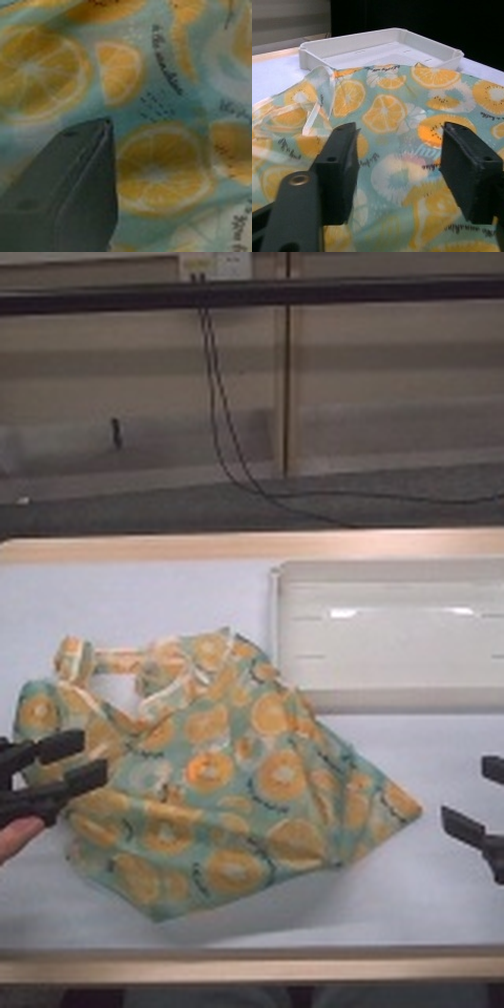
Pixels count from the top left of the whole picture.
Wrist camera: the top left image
From the look of it, the cloth at pixel (37,62) is 21 centimetres from the camera.
The spot at (166,182) sits 22 centimetres from the camera.
Seen from the camera, of the spot at (71,116) and the spot at (50,180) the further one is the spot at (71,116).
The spot at (112,116) lies at roughly 21 centimetres from the camera.
